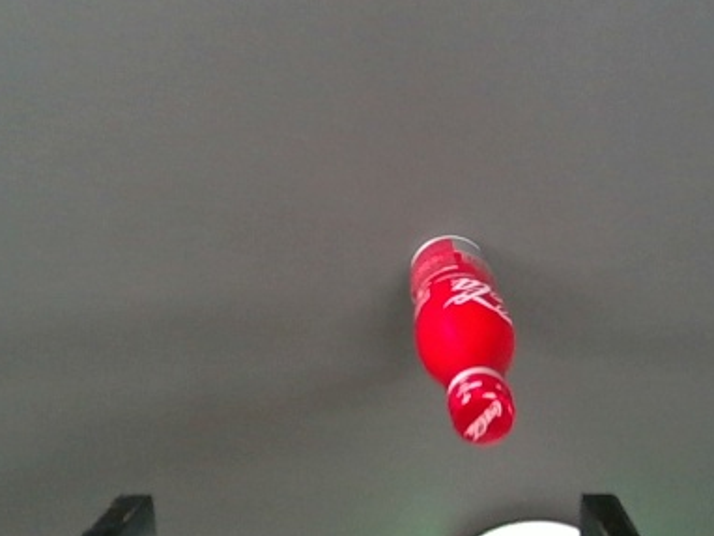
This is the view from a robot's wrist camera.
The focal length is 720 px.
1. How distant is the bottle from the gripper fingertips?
about 20.4cm
